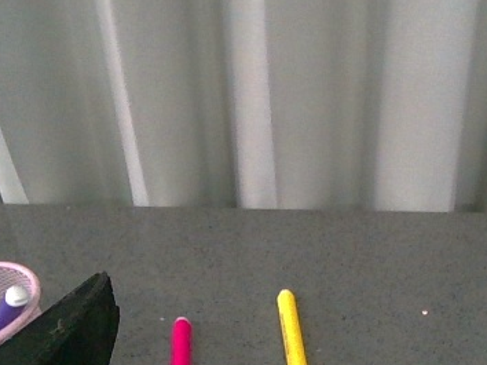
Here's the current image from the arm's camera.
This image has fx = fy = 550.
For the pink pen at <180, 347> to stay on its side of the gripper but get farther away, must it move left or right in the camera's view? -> Left
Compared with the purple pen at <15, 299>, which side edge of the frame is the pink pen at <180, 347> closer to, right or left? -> Right
